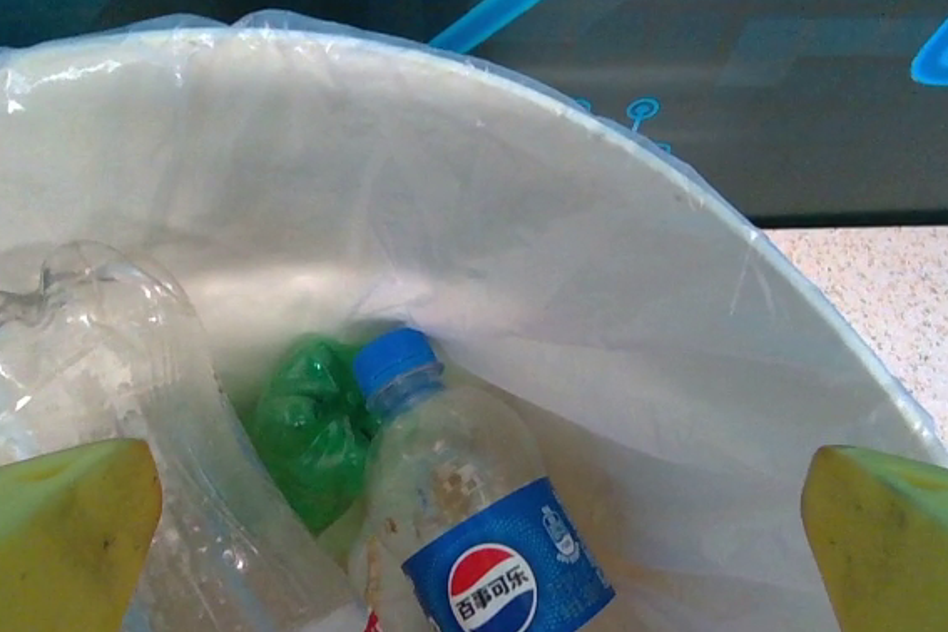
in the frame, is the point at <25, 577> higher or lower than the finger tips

The point at <25, 577> is lower in the frame.

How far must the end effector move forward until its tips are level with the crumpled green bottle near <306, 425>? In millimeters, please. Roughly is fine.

114 millimetres from the fingertips.

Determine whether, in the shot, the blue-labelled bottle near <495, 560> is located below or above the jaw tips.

In the shot, the blue-labelled bottle near <495, 560> is below the jaw tips.

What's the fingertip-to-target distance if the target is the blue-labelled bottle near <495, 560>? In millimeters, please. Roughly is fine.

About 116 millimetres straight-line.

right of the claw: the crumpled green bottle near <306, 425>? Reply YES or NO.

NO

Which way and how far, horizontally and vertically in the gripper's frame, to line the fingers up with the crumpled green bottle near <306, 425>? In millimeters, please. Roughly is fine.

The gripper should go 63 millimetres left and 97 millimetres down.

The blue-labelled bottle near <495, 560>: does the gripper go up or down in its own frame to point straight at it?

In the gripper's frame, pointing straight at the blue-labelled bottle near <495, 560> requires the gripper to move down.

